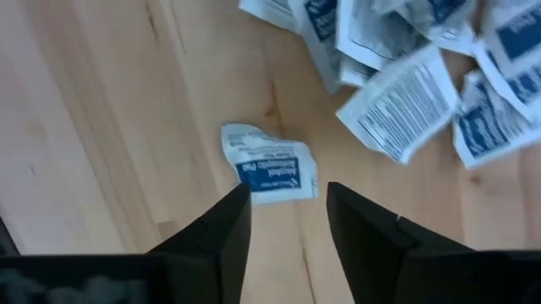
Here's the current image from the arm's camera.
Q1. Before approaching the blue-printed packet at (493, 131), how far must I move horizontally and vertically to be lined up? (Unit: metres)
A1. 0.107 to the right, then 0.016 up

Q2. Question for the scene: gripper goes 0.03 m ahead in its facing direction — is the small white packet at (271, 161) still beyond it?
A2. yes

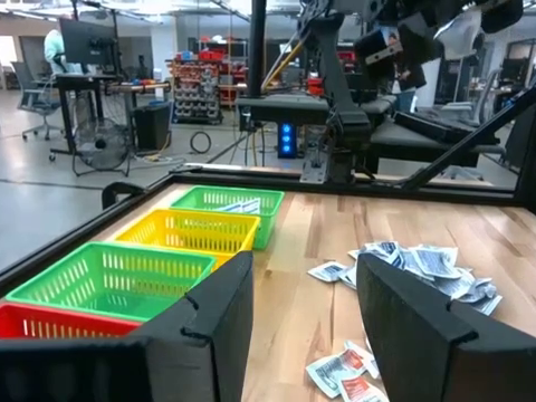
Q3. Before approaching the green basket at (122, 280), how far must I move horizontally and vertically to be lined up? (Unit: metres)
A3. 0.182 to the left, then 0.162 down

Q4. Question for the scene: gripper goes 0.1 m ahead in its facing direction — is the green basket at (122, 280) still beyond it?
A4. yes

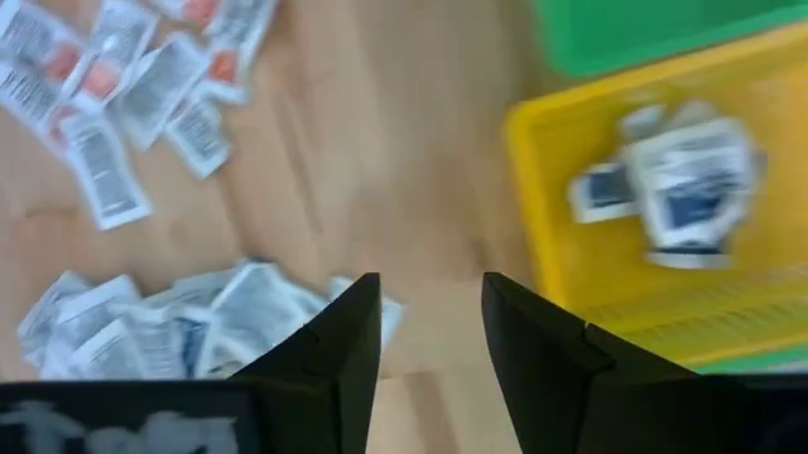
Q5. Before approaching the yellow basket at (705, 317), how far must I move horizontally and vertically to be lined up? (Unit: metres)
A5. 0.130 to the right, then 0.050 down

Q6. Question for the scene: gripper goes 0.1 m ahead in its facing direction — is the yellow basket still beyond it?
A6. no

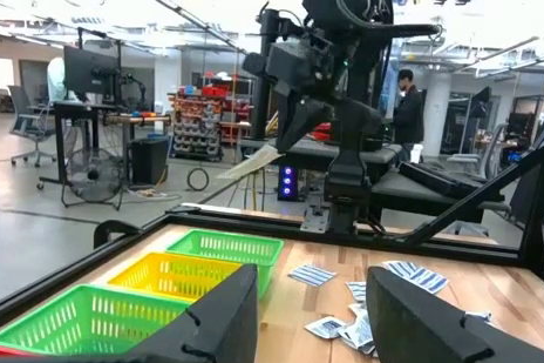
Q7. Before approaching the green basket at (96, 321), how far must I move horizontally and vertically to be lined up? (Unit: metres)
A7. 0.197 to the left, then 0.179 down

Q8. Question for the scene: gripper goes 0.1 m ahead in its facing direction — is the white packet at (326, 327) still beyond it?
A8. yes

